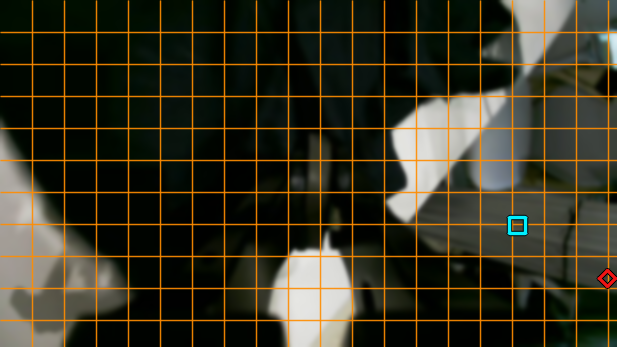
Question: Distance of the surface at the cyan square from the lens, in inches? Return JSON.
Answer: {"value_in": 9.6}

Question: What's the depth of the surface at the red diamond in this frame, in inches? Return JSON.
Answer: {"value_in": 7.9}

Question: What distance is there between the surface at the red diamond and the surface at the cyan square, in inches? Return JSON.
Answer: {"value_in": 2.7}

